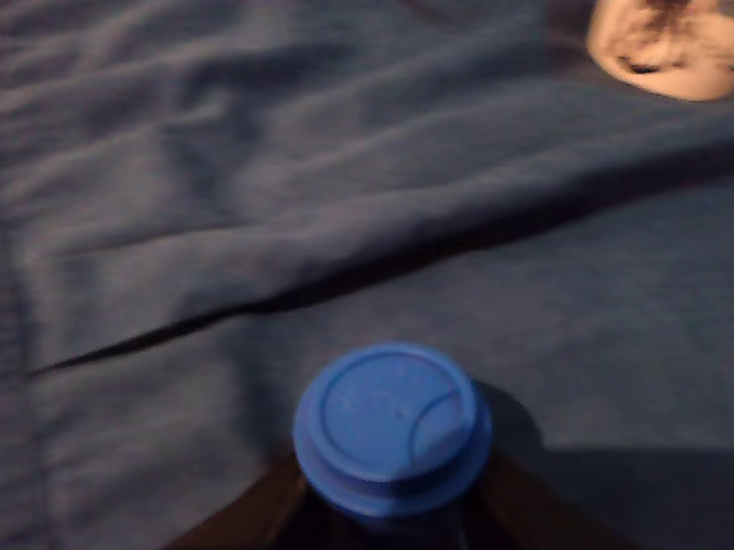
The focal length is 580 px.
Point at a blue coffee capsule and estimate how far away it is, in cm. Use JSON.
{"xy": [393, 420], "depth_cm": 9.9}
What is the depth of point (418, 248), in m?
0.17
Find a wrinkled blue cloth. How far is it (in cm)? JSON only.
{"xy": [275, 221], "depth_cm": 16.7}
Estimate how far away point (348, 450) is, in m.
0.10
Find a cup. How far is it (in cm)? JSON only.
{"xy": [676, 49], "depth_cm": 23.4}
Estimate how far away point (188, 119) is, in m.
0.20
